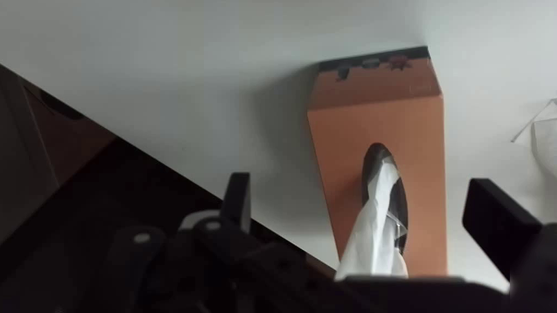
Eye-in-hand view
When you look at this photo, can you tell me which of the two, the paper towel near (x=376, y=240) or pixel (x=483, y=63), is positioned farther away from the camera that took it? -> Pixel (x=483, y=63)
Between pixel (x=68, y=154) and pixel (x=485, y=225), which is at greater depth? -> Pixel (x=68, y=154)
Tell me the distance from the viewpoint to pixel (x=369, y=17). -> About 41.3 centimeters
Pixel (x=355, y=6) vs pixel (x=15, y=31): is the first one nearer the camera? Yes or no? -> Yes
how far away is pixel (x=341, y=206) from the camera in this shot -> About 40.7 centimeters
